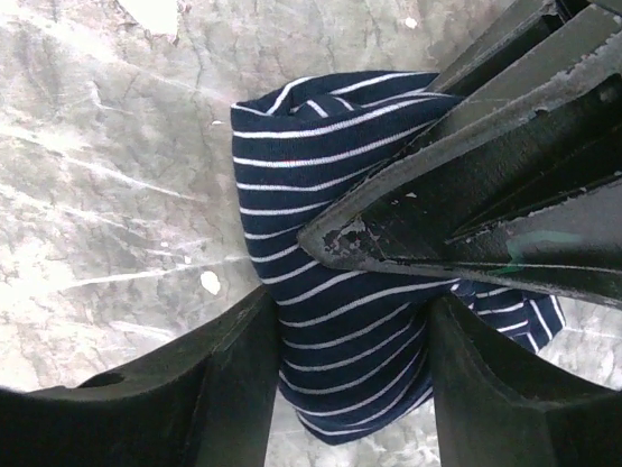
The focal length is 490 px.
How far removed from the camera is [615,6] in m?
0.076

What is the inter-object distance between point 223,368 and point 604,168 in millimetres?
82

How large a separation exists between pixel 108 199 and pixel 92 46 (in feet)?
0.131

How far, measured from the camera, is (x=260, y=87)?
0.433 feet

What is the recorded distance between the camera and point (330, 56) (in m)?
0.130

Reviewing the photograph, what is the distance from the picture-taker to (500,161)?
0.100m

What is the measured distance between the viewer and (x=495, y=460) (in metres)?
0.061

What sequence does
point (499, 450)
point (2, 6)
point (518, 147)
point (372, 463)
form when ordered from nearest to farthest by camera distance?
point (499, 450)
point (518, 147)
point (2, 6)
point (372, 463)

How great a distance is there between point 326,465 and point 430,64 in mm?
163

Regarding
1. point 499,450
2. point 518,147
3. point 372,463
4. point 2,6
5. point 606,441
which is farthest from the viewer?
point 372,463

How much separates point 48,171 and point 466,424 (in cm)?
12.1

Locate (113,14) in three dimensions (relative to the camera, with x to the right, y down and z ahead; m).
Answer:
(-0.046, -0.052, 0.121)

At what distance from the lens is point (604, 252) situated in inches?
4.04

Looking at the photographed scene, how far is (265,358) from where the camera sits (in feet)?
0.393

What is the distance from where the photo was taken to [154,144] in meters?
0.136

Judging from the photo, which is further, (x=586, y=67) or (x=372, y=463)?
(x=372, y=463)

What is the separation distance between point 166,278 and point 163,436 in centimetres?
9.3

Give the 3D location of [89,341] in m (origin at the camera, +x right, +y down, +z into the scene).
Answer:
(-0.069, 0.034, 0.162)

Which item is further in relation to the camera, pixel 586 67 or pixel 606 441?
pixel 586 67

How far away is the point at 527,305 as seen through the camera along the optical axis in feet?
0.498

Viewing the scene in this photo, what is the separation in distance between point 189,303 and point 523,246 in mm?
103

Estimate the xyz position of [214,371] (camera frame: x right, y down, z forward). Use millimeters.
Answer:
(-16, 23, 85)

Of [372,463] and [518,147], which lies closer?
[518,147]
